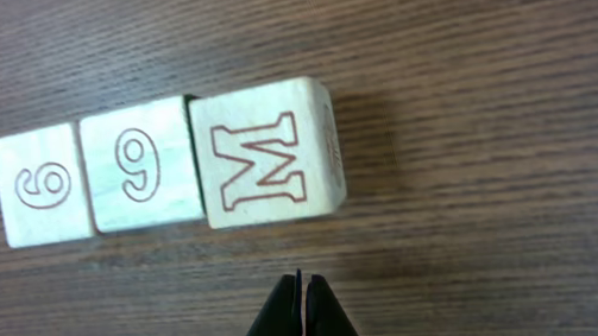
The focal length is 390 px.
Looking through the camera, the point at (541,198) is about 99 mm away.
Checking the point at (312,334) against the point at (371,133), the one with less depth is the point at (312,334).
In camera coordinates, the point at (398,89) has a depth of 106 mm.
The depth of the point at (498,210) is 102 mm.
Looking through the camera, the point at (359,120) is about 109 mm away.
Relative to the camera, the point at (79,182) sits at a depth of 98 mm.
